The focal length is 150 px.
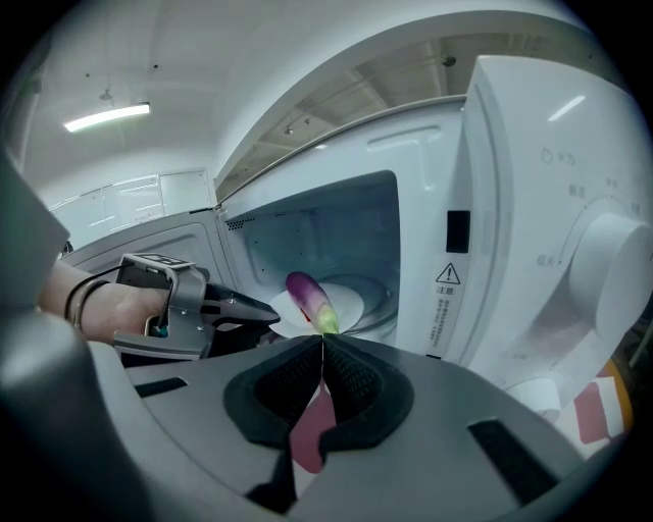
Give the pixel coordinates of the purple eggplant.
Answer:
[309, 299]

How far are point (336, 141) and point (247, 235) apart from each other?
0.861ft

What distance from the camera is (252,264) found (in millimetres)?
309

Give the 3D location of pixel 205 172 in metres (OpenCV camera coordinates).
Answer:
(-2.462, -1.790, 2.496)

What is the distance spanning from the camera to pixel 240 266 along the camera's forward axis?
0.28 meters

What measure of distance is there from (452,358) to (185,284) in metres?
0.23

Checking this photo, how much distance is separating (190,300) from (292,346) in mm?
102

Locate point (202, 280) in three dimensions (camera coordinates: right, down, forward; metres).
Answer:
(-0.118, 0.021, 0.126)

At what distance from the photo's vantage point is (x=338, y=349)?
86 millimetres

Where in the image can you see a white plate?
(351,303)

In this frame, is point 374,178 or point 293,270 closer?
point 374,178

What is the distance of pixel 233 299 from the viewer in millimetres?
160

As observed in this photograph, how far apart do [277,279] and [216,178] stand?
3.63 metres

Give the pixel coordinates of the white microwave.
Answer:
(531, 204)

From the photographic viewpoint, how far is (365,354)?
76 millimetres

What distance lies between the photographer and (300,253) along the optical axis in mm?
432

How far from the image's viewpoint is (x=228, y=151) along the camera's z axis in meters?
1.97

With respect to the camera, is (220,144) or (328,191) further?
(220,144)

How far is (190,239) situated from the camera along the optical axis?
0.713ft

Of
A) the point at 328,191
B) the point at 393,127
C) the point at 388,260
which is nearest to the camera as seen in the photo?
the point at 393,127

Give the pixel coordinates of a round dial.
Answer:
[612, 255]
